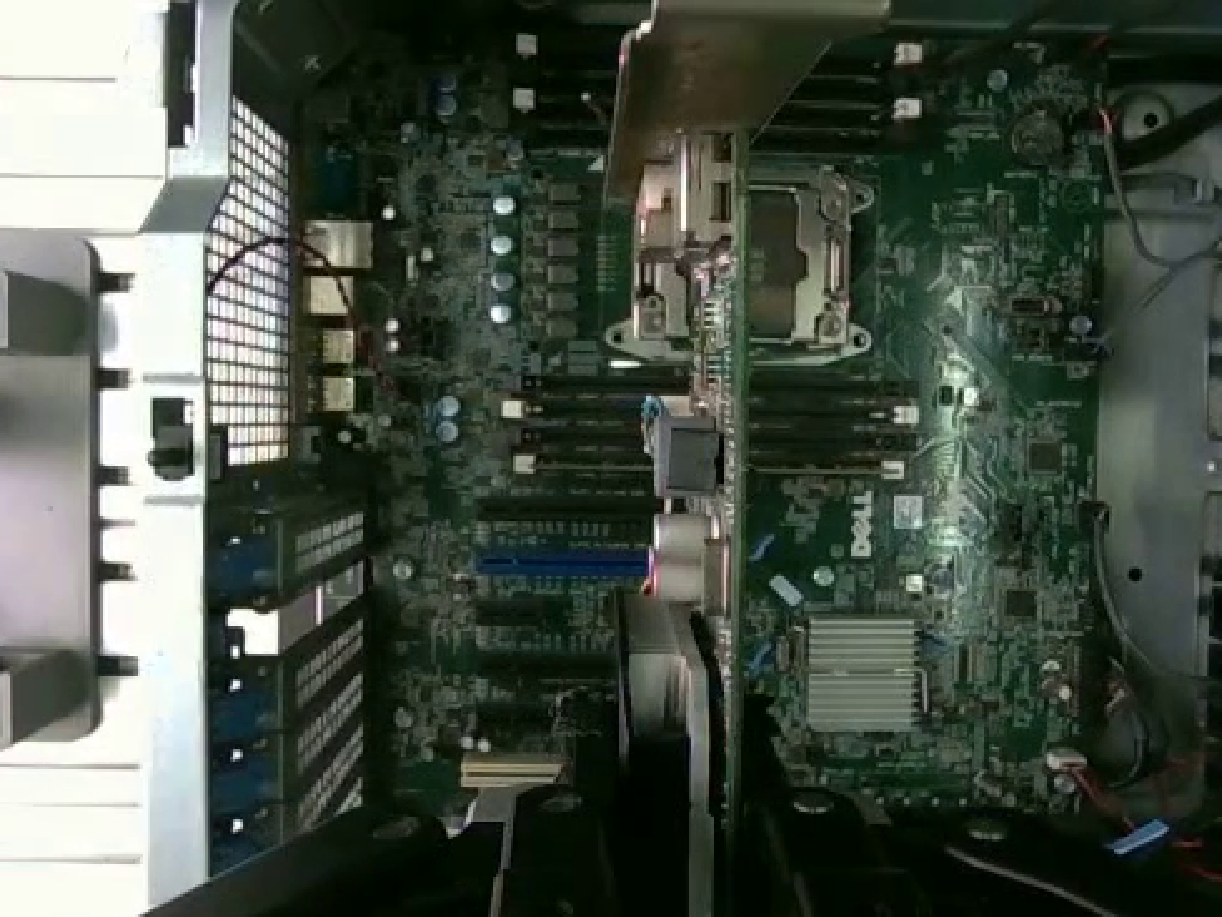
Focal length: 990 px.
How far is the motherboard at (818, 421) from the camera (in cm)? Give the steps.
Physical size ≈ 29.7 cm
Edges: (332, 432), (1095, 416)
Size in the image = √((1095 - 332)² + (432 - 416)²) = 763 px
Distance from the camera = focal length × physical size / size in the image = 990 × 29.7 / 763 = 38.5 cm
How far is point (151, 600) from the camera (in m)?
0.24
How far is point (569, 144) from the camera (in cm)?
38.1
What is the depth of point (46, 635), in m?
0.40
